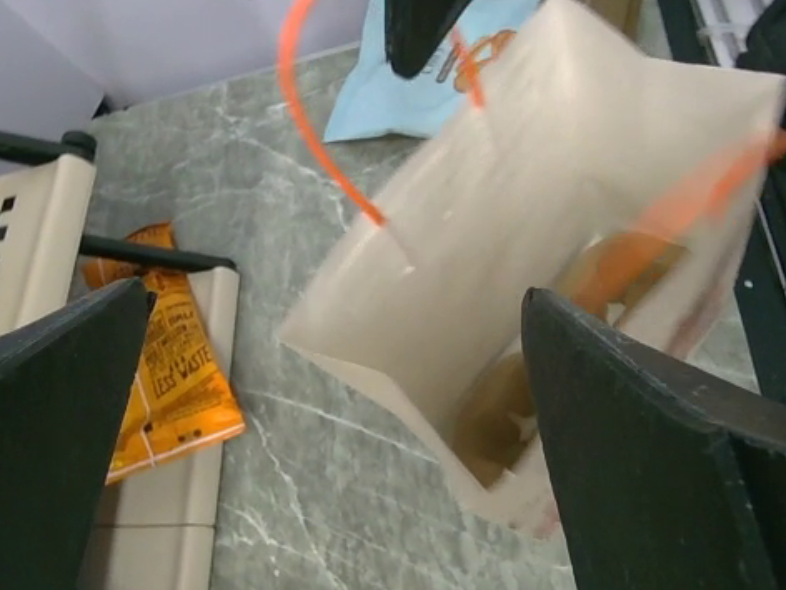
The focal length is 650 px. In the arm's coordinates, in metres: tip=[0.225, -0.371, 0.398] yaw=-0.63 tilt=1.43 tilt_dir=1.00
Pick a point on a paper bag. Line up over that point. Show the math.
Paper bag: at (590, 127)
Going straight down, the gripper lands at: (568, 512)
Gap right in the picture: about 0.065 m
Gap up in the picture: about 0.160 m
Picture right, in the arm's axes = (cos(yaw), sin(yaw)) = (cos(-0.63), sin(-0.63)) = (0.808, -0.589)
Picture up, in the arm's axes = (-sin(yaw), cos(yaw)) = (0.589, 0.808)
Move = gap right * picture right + gap up * picture up = 0.065 * (0.808, -0.589) + 0.160 * (0.589, 0.808) = (0.147, 0.091) m
New position = tip + move = (0.225, -0.371) + (0.147, 0.091) = (0.372, -0.280) m
Distance to move = sqrt(0.147^2 + 0.091^2) = 0.173 m
Lined up to begin with (within 0.02 m)? 0.173 >= 0.02, so no
